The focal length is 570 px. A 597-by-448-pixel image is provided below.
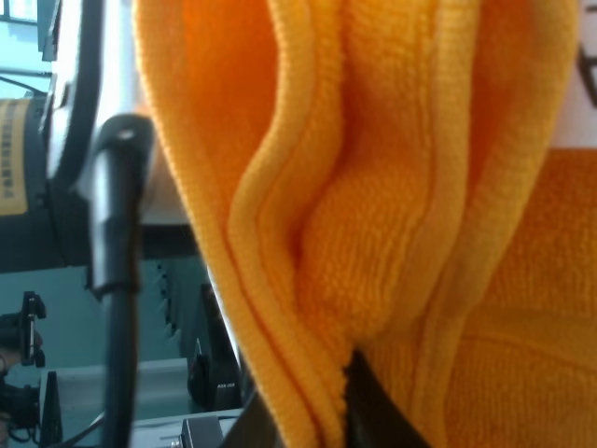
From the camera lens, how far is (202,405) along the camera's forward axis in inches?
42.08

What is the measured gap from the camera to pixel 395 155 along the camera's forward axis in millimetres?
99

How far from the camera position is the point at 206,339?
1086 millimetres

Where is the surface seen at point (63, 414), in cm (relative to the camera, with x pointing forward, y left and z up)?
(104.8, 43.1, -34.6)

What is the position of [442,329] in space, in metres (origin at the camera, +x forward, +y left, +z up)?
(0.113, -0.028, -0.021)

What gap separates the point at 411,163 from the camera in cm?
9.8

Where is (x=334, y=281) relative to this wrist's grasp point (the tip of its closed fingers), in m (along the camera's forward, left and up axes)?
(-0.021, -0.004, 0.020)

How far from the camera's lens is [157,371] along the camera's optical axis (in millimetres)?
1229

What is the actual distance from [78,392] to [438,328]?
3.615ft

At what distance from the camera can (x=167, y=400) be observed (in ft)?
4.117

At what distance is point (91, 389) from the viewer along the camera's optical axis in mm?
1109

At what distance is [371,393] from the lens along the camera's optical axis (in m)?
0.098

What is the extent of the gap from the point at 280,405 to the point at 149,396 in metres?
1.245

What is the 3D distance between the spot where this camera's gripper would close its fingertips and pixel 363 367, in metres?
0.018

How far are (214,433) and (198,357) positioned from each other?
686 millimetres

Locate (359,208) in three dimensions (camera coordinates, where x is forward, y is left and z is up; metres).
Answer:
(0.099, -0.010, 0.003)

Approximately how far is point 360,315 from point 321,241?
15 mm

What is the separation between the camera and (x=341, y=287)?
9.9 centimetres

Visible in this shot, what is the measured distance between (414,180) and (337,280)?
0.022 metres
